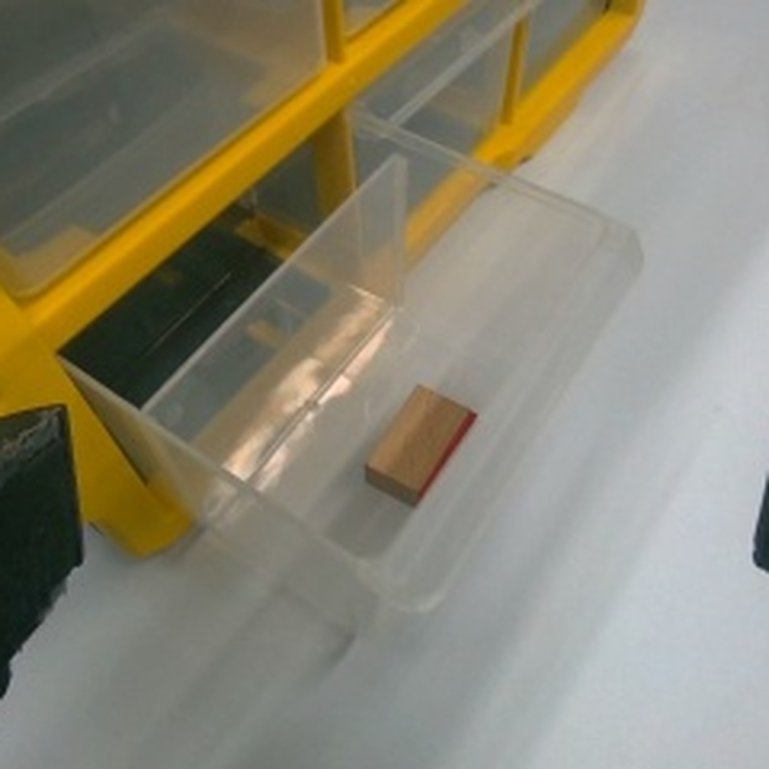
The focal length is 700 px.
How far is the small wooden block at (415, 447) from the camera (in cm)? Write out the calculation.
Physical size: about 3.6 cm
Edges: (387, 490), (447, 400)
Apparent size = sqrt((447 - 387)^2 + (490 - 400)^2) = 108 px
Depth = focal length * physical size / apparent size = 700 * 3.6 / 108 = 23.3 cm
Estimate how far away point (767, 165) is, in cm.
34.9
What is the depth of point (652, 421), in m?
0.271
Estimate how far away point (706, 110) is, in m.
0.375
